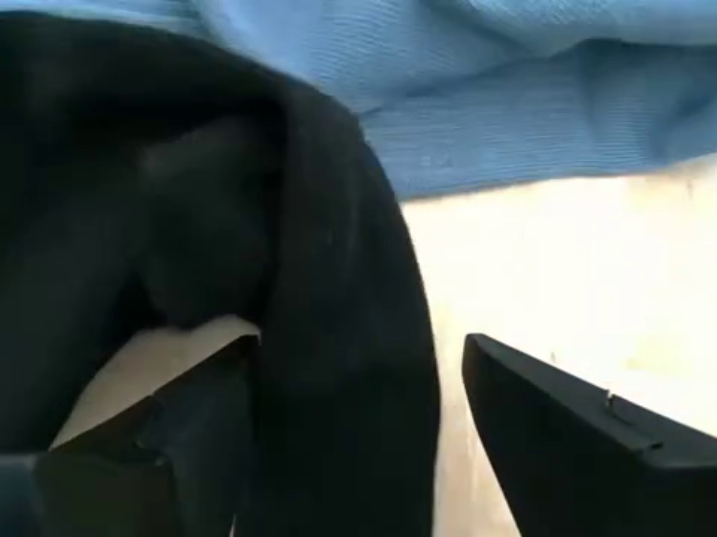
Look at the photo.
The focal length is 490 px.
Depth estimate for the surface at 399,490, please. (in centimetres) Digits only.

11

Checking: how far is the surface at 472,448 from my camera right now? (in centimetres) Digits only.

13

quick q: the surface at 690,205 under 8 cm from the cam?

nope

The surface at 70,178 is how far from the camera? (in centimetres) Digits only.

10

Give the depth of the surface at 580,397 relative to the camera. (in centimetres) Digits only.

8

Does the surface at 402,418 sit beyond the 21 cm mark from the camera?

nope

